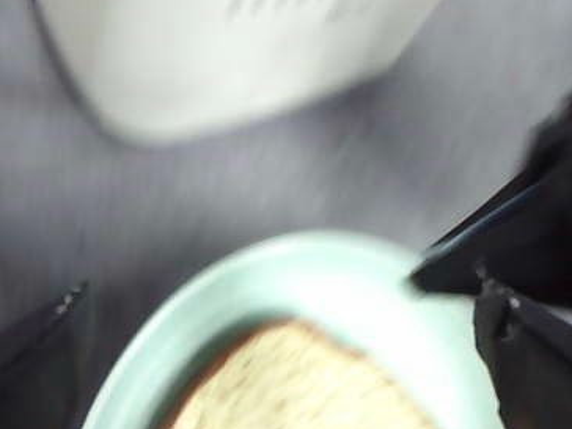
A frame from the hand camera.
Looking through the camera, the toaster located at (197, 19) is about 33.5 centimetres away.
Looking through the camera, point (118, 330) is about 40.1 centimetres away.
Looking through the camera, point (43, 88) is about 44.7 centimetres away.
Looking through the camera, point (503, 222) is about 27.4 centimetres away.
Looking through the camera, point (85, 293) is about 40.5 centimetres away.
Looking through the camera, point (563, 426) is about 10.2 centimetres away.
